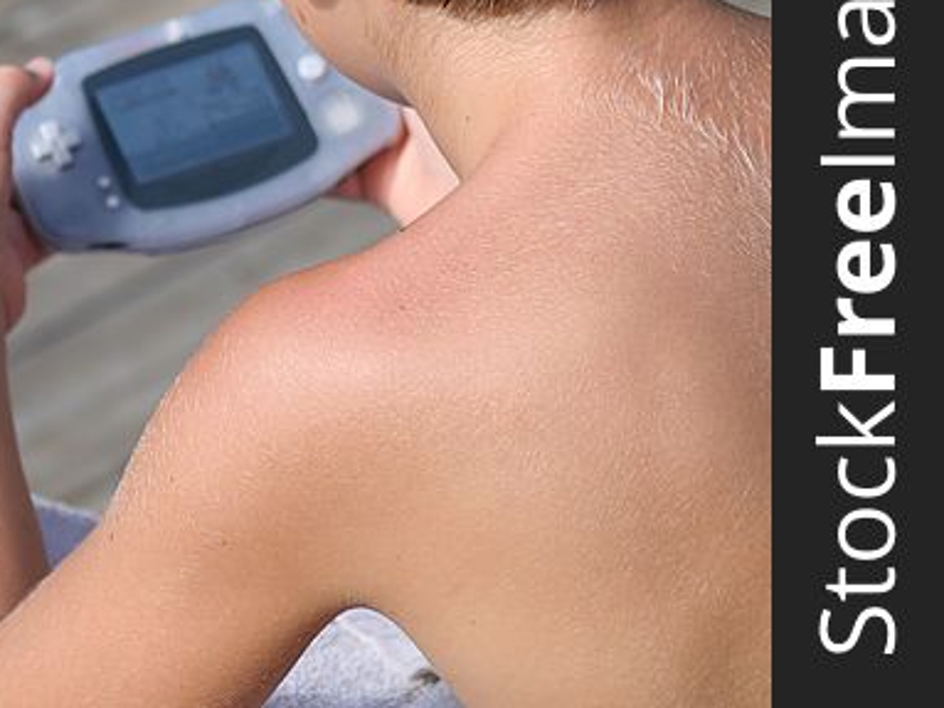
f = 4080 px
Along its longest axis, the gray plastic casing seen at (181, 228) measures 13.0cm.
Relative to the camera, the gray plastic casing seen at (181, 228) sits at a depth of 138.1cm.
